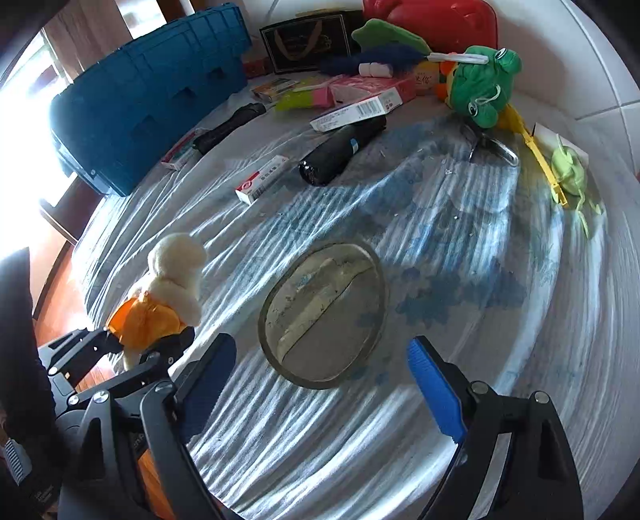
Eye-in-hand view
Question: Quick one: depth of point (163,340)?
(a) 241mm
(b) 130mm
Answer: b

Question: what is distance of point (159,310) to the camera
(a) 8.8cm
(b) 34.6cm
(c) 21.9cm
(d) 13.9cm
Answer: d

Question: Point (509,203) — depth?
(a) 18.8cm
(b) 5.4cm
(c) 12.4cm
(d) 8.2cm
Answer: a

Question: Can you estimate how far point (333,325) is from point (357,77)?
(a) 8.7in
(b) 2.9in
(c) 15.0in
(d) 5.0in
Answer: c

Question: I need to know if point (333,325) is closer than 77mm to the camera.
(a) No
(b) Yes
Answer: a

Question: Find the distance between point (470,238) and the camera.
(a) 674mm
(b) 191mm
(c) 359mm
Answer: b

